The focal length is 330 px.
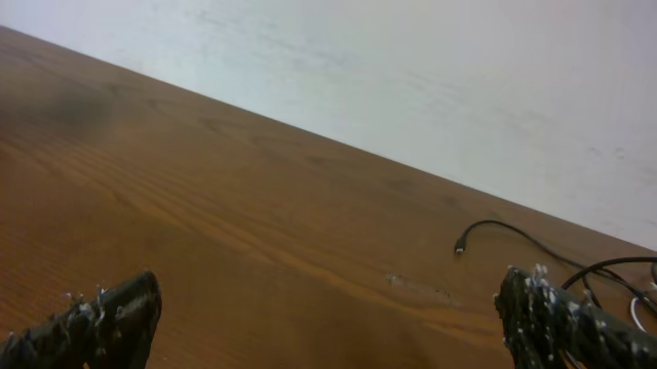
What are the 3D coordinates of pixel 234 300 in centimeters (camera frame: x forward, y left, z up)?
(28.9, 7.9, -10.3)

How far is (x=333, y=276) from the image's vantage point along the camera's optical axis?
34.1cm

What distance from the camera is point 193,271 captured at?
30.5 centimetres

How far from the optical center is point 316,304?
0.31 m

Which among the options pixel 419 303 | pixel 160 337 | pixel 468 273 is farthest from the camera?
pixel 468 273

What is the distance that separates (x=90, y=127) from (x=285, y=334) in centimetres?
41.3

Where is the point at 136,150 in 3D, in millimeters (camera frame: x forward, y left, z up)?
(449, 257, 45)

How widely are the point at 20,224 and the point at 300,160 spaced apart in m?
0.34

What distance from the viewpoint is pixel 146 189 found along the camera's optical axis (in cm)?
38.6

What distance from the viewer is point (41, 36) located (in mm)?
720

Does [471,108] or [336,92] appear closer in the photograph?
[471,108]

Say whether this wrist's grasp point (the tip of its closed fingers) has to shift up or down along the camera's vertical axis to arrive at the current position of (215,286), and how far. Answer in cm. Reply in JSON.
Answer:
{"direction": "down", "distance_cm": 5.8}

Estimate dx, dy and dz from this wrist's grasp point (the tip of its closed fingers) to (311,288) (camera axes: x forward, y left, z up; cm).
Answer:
(22.7, 1.3, -6.7)

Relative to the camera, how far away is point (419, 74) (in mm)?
546

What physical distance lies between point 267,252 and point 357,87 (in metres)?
0.35

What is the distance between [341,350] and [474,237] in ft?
0.93

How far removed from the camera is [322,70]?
58.6cm

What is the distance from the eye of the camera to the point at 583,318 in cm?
6.5

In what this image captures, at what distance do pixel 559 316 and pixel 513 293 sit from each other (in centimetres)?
1.7

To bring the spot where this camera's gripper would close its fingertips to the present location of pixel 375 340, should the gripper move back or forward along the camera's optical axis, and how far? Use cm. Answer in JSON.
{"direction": "forward", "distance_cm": 19.3}

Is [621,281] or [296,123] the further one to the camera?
[296,123]

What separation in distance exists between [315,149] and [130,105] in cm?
32.0

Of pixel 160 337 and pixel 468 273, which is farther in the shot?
pixel 468 273

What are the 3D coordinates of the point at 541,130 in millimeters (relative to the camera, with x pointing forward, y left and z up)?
(534, -349, 85)

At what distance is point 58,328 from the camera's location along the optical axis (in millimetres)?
66

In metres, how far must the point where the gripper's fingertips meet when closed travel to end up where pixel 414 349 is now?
0.24

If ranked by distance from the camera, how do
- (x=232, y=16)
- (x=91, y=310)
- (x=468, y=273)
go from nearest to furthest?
(x=91, y=310)
(x=468, y=273)
(x=232, y=16)
